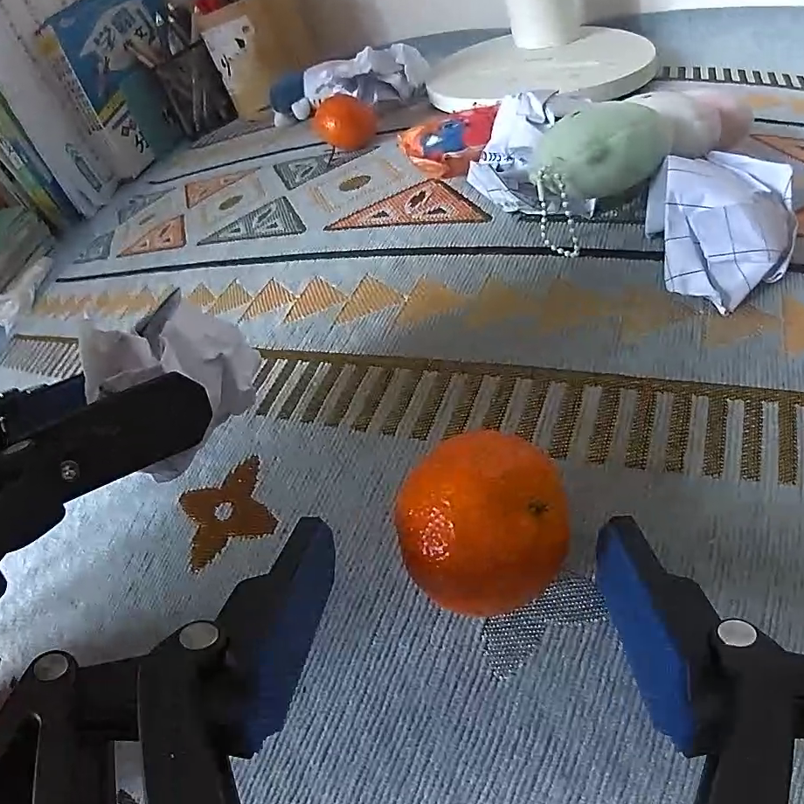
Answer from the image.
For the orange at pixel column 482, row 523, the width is 3.6 cm.
